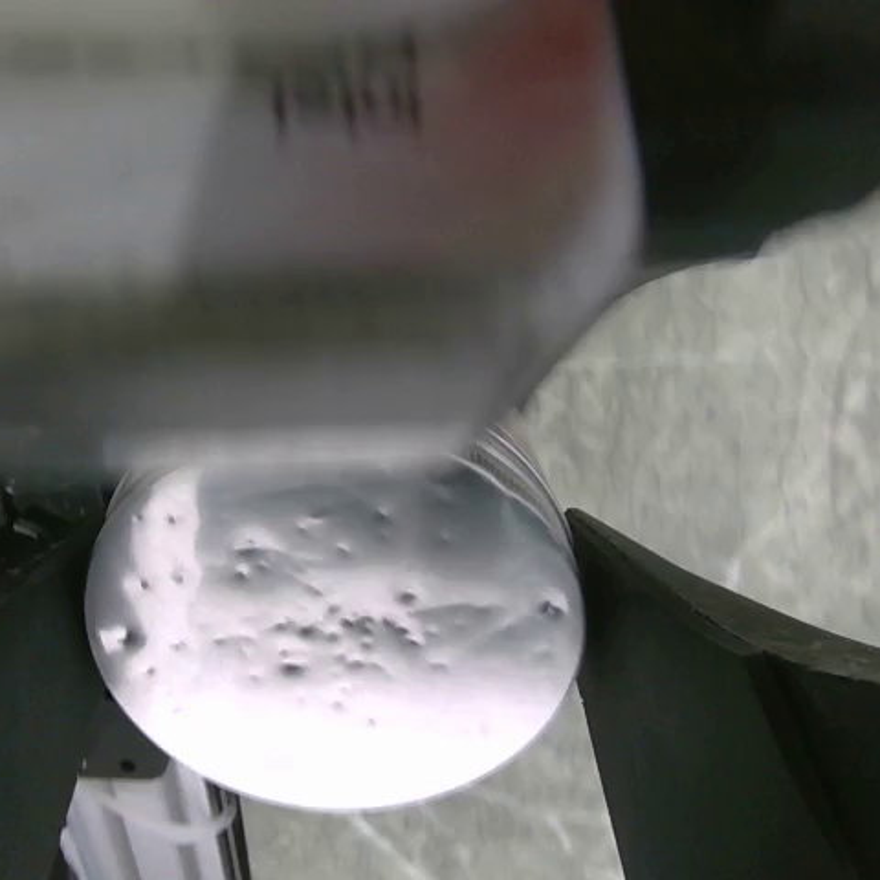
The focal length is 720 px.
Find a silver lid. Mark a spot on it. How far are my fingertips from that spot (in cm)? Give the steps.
Where the fingertips would meet: at (340, 525), depth ≈ 14.9 cm
Silver lid: at (345, 640), depth ≈ 11.6 cm
Forward = object depth − fingertip depth = 11.6 − 14.9 = -3.3 cm
Right of the fingertips ≈ 0.2 cm
Down from the fingertips ≈ 1.5 cm
Straight-line distance = √(forward² + right² + down²) = √((-3.3)² + 0.2² + 1.5²) = 3.6 cm
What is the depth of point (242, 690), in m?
0.120
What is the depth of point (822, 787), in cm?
6.1
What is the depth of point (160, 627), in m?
0.115
